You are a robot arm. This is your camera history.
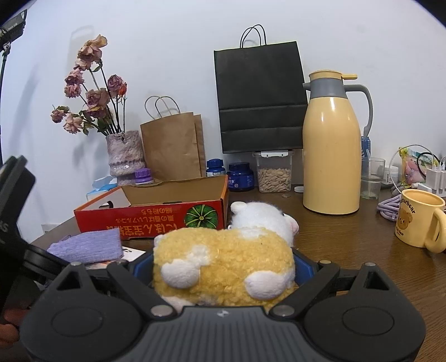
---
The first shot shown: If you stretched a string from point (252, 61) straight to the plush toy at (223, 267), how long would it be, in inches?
roughly 23.3 inches

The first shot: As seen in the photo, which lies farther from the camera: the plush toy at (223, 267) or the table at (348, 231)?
the table

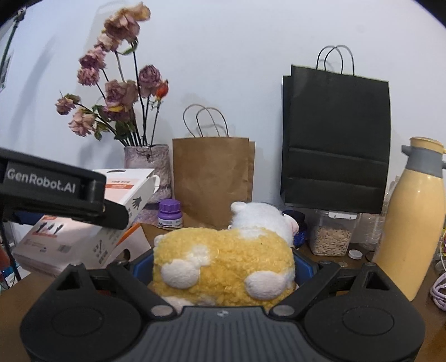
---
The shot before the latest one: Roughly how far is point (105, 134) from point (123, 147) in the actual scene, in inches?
roughly 4.1 inches

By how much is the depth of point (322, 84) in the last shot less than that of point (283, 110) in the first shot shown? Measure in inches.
5.5 inches

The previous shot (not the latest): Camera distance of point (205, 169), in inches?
roughly 26.5 inches

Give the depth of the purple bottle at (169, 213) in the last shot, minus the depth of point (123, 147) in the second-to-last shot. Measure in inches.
-4.6 inches

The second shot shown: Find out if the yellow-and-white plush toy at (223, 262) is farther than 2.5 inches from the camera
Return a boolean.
true

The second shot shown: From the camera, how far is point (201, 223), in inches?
roughly 20.9 inches

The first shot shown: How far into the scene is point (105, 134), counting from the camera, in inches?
roughly 24.4 inches

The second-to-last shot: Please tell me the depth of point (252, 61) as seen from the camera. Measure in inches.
roughly 19.4 inches

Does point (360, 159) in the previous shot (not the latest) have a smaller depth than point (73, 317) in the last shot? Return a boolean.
false

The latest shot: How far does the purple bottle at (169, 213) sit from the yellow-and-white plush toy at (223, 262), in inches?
roughly 16.5 inches

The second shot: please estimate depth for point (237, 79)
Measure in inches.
roughly 19.4 inches

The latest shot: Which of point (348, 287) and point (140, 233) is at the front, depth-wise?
point (348, 287)

